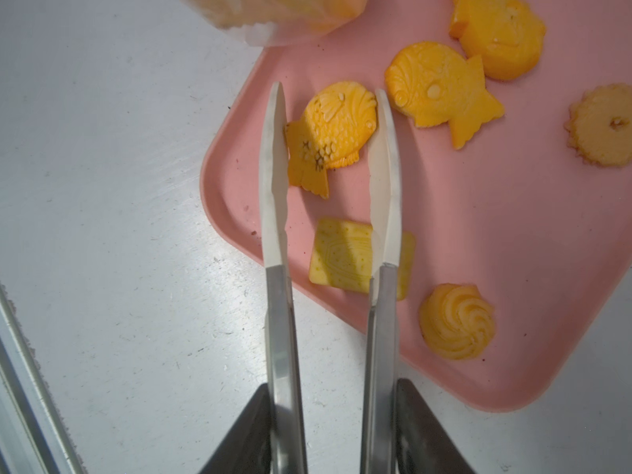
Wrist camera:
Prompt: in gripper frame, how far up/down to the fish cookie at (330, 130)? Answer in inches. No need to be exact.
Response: up by 3

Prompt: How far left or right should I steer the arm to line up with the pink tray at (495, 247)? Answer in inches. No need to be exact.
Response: right by 4

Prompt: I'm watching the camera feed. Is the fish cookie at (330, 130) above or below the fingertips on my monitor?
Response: above

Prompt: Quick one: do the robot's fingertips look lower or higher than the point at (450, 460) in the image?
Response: higher

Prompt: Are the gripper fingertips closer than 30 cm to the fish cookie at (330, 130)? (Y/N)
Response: Y

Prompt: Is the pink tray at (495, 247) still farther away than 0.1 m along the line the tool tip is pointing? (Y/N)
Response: N

